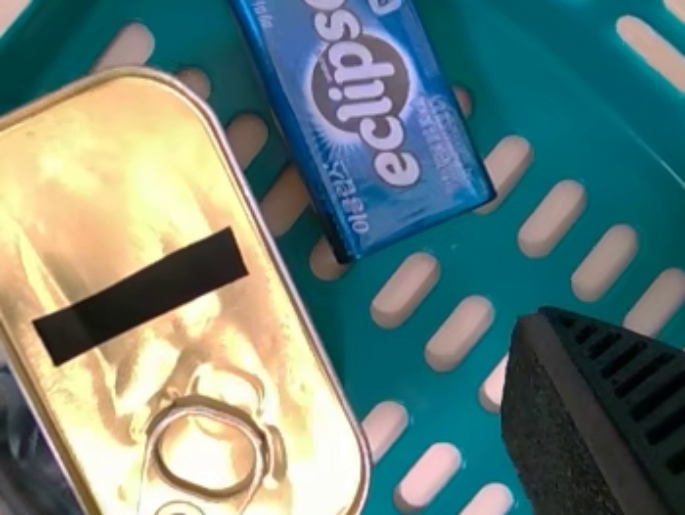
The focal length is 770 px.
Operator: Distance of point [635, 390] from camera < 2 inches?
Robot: No.
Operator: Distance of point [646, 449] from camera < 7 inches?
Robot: Yes.
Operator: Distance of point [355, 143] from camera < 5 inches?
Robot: No.
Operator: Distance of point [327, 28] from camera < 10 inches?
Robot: Yes.
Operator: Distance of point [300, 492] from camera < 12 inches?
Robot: Yes.
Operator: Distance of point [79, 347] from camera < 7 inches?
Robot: Yes.
